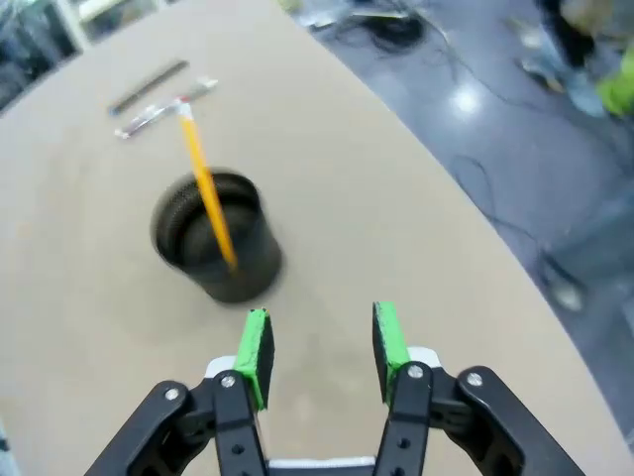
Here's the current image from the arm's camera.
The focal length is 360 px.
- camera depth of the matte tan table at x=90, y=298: 32.3 centimetres
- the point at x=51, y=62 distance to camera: 166.2 centimetres
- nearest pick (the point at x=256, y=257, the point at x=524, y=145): The point at x=256, y=257
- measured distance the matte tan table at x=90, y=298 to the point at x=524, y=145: 169.4 centimetres
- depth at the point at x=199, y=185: 25.2 centimetres
